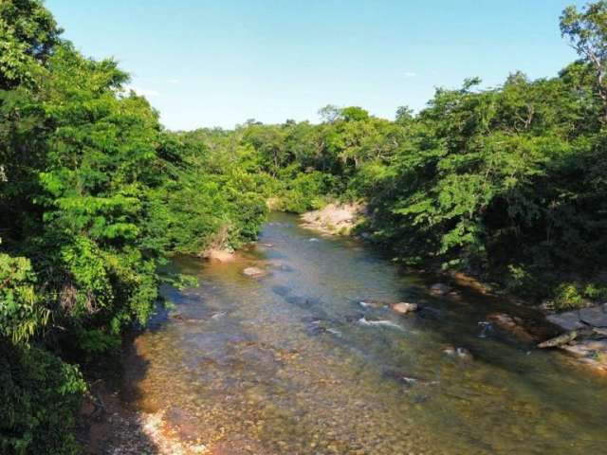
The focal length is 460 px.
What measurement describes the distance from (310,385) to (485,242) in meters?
20.6

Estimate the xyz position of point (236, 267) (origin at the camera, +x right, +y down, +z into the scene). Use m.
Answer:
(-4.96, 2.99, 33.88)

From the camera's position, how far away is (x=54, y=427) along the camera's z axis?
8406mm

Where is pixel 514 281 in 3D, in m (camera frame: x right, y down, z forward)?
(13.41, 3.41, 29.00)

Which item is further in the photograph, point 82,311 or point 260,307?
point 260,307

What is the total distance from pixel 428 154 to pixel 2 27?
27697 mm

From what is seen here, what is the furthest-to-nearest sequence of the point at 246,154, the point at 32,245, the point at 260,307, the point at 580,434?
the point at 246,154 > the point at 260,307 > the point at 580,434 > the point at 32,245

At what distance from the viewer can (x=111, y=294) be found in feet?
46.9

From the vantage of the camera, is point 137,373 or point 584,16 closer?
point 137,373

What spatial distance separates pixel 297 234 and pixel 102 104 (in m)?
35.7

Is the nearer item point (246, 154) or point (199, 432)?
point (199, 432)

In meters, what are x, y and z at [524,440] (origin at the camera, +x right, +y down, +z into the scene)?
(6.82, 6.58, 14.10)

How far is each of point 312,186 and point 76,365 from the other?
226 ft

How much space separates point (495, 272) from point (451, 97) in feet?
45.5

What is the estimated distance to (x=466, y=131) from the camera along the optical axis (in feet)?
115

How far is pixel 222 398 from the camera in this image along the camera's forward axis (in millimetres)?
15695

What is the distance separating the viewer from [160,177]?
24.1 m

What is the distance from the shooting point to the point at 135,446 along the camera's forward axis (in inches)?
497

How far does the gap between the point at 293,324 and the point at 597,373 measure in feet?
43.6

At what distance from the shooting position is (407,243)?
40.3 metres

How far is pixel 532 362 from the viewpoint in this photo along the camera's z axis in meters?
19.6

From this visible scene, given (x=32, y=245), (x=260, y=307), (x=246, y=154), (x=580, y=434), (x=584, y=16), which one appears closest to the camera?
(x=32, y=245)

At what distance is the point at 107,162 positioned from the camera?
15.3m
